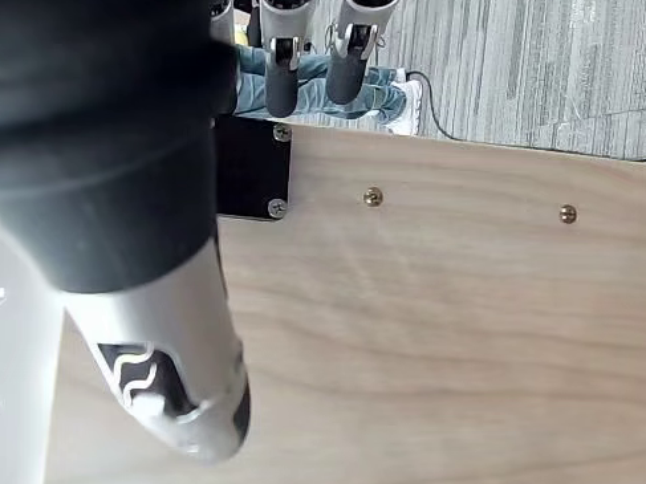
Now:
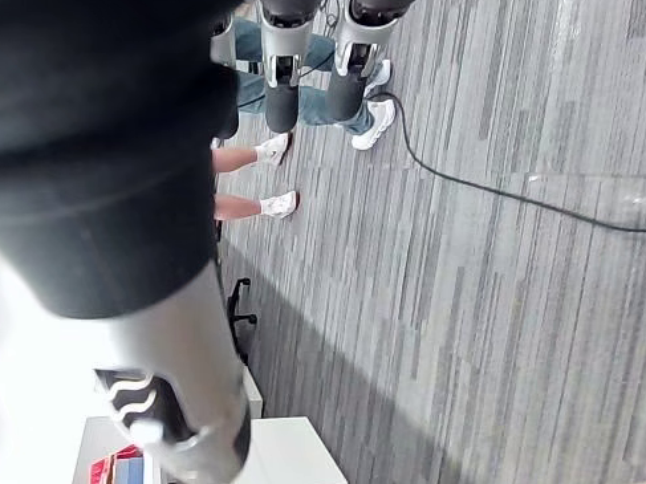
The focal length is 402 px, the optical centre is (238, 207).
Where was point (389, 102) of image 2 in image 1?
[417, 81]
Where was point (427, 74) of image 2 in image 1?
[454, 46]
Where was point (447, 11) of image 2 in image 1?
out of view
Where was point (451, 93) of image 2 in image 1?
[478, 60]
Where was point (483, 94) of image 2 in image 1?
[509, 55]
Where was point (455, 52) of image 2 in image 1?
[480, 19]
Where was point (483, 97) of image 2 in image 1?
[509, 57]
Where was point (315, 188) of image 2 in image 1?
hidden
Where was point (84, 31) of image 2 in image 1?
on the gripper
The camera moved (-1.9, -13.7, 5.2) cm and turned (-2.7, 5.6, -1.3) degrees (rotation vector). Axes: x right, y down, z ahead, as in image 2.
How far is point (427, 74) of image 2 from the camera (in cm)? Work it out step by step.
In image 1: (454, 46)
Lens distortion: small
Corrected for the turn = (454, 46) rotated by (2.7, -5.6, 1.3) degrees = (413, 36)
Disparity in y = 36 − 74 = -38 px
Pixels from centre = 36 − 207 = -171 px
Depth = (focal length × move down − pixels from centre × move ahead) ÷ disparity = (402 × (-13.7) − (-171) × 5.2) ÷ (-38) = (-5507.4 − (-889.2)) ÷ (-38) = -4618.2 ÷ (-38) = 121.5 cm
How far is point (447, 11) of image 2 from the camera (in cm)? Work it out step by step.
In image 1: out of view, so can't triangulate
Depth by eye ≈ 115.3 cm
